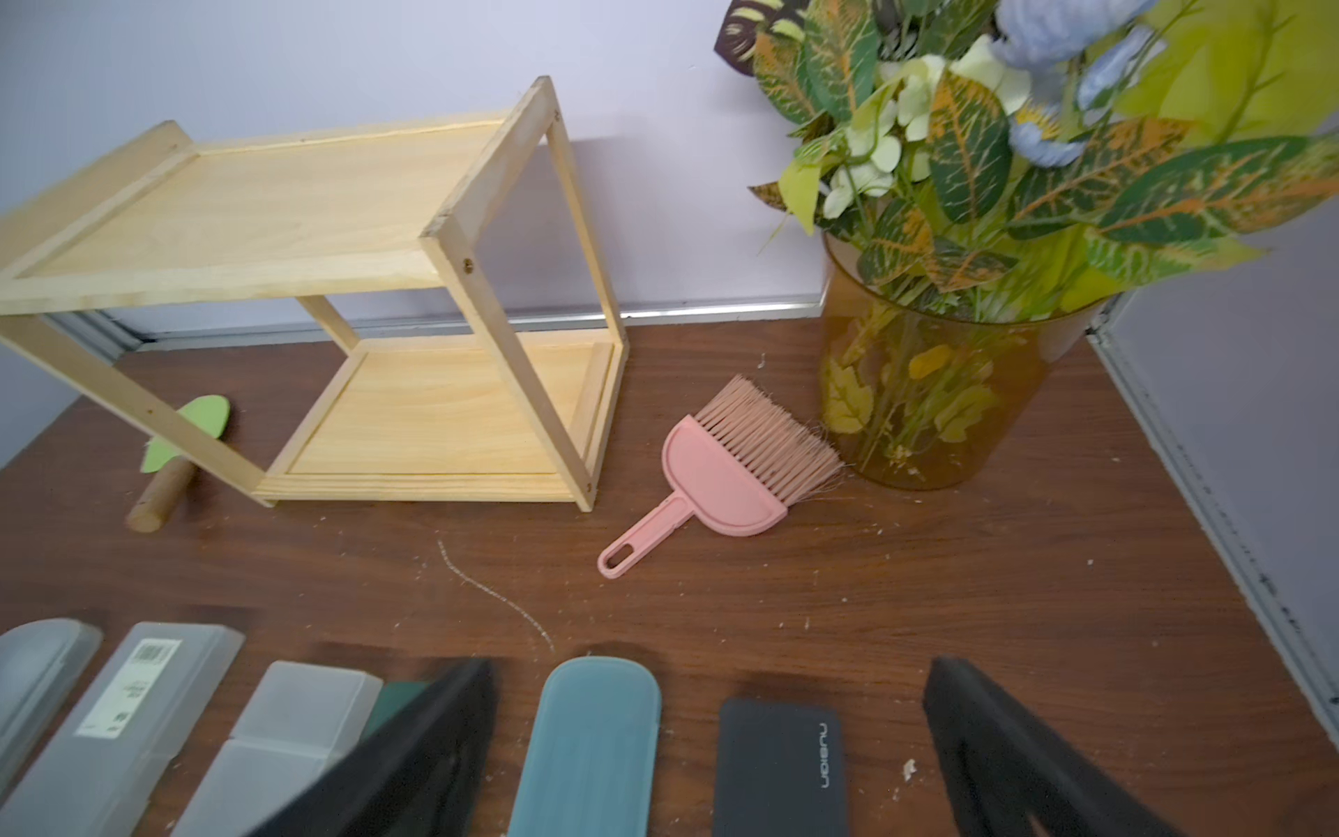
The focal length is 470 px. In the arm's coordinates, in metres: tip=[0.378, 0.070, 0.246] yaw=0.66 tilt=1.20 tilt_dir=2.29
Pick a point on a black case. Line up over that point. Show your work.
Black case: at (778, 768)
Spot straight below the gripper: (744, 803)
Offset right in the picture ≈ 0.020 m
Offset up in the picture ≈ 0.014 m
Picture right, in the arm's axes = (cos(yaw), sin(yaw)) = (cos(0.66), sin(0.66)) = (0.790, 0.613)
Picture up, in the arm's axes = (-sin(yaw), cos(yaw)) = (-0.613, 0.790)
Move = offset right × picture right + offset up × picture up = 0.020 × (0.790, 0.613) + 0.014 × (-0.613, 0.790) = (0.007, 0.023) m
New position = tip + move = (0.378, 0.070) + (0.007, 0.023) = (0.385, 0.093) m
Length of the move = √(0.007² + 0.023²) = 0.024 m
Lined up to begin with (within 0.02 m)? 0.024 ≥ 0.02, so no
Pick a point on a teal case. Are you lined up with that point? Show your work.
Teal case: at (593, 740)
Spot straight below the gripper: (744, 803)
Offset right in the picture ≈ -0.089 m
Offset up in the picture ≈ 0.029 m
Picture right, in the arm's axes = (cos(yaw), sin(yaw)) = (cos(0.66), sin(0.66)) = (0.790, 0.613)
Picture up, in the arm's axes = (-sin(yaw), cos(yaw)) = (-0.613, 0.790)
Move = offset right × picture right + offset up × picture up = -0.089 × (0.790, 0.613) + 0.029 × (-0.613, 0.790) = (-0.088, -0.032) m
New position = tip + move = (0.378, 0.070) + (-0.088, -0.032) = (0.290, 0.038) m
Length of the move = √((-0.088)² + (-0.032)²) = 0.094 m
Lined up (within 0.02 m)? 0.094 ≥ 0.02, so no
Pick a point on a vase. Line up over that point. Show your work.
Vase: at (935, 405)
Spot straight below the gripper: (744, 803)
Offset right in the picture ≈ 0.137 m
Offset up in the picture ≈ 0.178 m
Picture right, in the arm's axes = (cos(yaw), sin(yaw)) = (cos(0.66), sin(0.66)) = (0.790, 0.613)
Picture up, in the arm's axes = (-sin(yaw), cos(yaw)) = (-0.613, 0.790)
Move = offset right × picture right + offset up × picture up = 0.137 × (0.790, 0.613) + 0.178 × (-0.613, 0.790) = (-0.001, 0.225) m
New position = tip + move = (0.378, 0.070) + (-0.001, 0.225) = (0.377, 0.295) m
Length of the move = √((-0.001)² + 0.225²) = 0.225 m
Lined up to begin with (within 0.02 m)? 0.225 ≥ 0.02, so no
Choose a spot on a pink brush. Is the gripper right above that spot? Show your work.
Pink brush: at (724, 471)
Spot straight below the gripper: (744, 803)
Offset right in the picture ≈ -0.002 m
Offset up in the picture ≈ 0.208 m
Picture right, in the arm's axes = (cos(yaw), sin(yaw)) = (cos(0.66), sin(0.66)) = (0.790, 0.613)
Picture up, in the arm's axes = (-sin(yaw), cos(yaw)) = (-0.613, 0.790)
Move = offset right × picture right + offset up × picture up = -0.002 × (0.790, 0.613) + 0.208 × (-0.613, 0.790) = (-0.129, 0.163) m
New position = tip + move = (0.378, 0.070) + (-0.129, 0.163) = (0.249, 0.233) m
Length of the move = √((-0.129)² + 0.163²) = 0.208 m
Lined up (within 0.02 m)? 0.208 ≥ 0.02, so no
